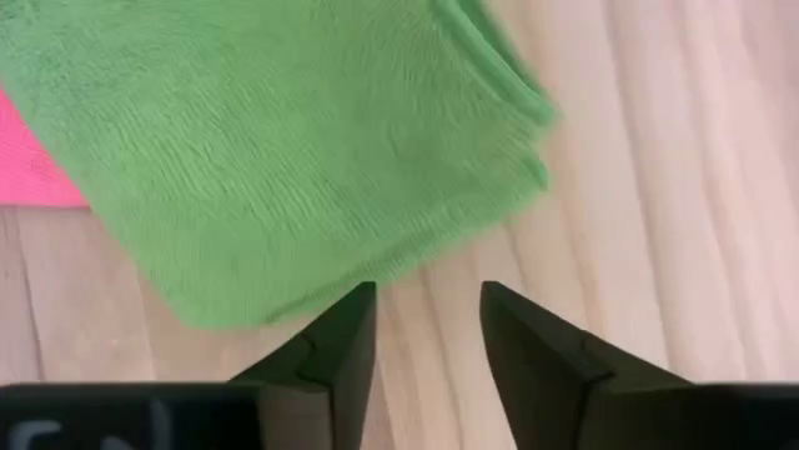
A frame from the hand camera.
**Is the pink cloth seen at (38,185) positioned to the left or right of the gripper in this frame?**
left

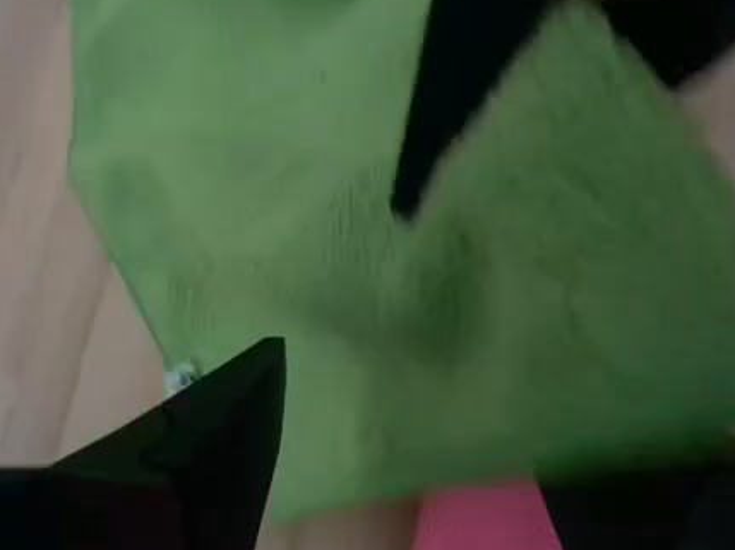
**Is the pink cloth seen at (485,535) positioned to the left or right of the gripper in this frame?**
right

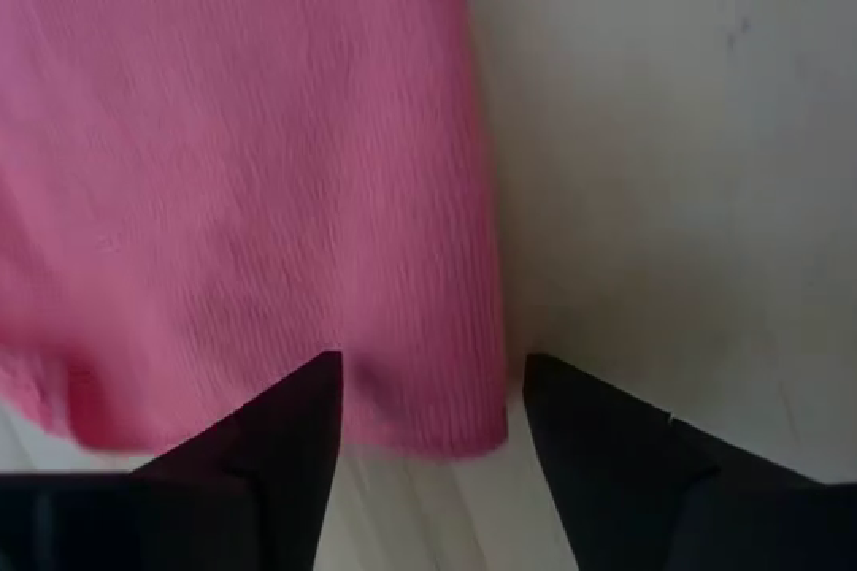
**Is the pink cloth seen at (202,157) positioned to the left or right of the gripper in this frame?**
left

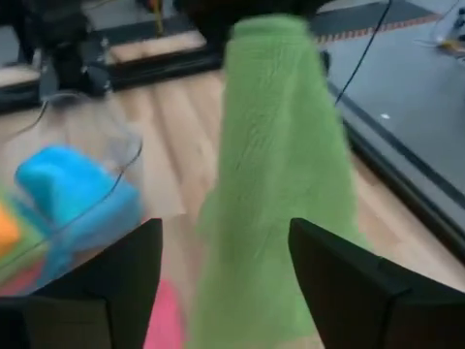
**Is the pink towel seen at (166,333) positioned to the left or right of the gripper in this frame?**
left

